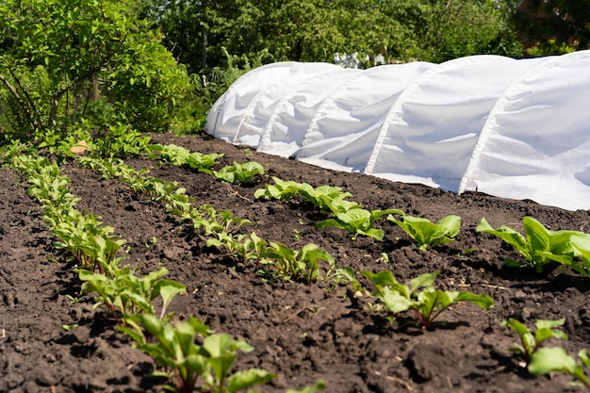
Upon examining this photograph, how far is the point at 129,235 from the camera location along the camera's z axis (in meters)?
4.19

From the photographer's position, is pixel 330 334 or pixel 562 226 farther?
pixel 562 226

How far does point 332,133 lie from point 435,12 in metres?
14.7

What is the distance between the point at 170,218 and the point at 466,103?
3262mm

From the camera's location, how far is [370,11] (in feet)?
54.5

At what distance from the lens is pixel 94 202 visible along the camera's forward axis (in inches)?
199

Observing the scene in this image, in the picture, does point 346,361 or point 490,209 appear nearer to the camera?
point 346,361

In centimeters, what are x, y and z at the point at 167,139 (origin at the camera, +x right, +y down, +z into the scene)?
(-199, -90, 910)

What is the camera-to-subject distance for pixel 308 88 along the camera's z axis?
847cm

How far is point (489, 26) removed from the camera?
67.5 feet

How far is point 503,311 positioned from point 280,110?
622 cm

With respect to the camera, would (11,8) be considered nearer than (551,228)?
No

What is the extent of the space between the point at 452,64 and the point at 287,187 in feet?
9.73

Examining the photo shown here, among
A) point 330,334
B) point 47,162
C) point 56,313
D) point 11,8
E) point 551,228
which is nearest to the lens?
point 330,334

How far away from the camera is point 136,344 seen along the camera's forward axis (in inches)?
88.2

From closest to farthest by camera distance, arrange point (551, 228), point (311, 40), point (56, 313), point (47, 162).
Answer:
point (56, 313), point (551, 228), point (47, 162), point (311, 40)

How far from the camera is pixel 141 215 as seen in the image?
15.3ft

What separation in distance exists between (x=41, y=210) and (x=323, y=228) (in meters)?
2.38

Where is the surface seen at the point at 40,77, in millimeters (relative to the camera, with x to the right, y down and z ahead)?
(-3728, -1743, 8570)

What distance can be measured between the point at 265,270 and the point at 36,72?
653cm

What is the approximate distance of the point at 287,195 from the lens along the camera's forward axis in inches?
192

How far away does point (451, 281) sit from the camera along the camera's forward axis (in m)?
3.18

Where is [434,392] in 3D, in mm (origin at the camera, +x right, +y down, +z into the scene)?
(473, 663, 1974)
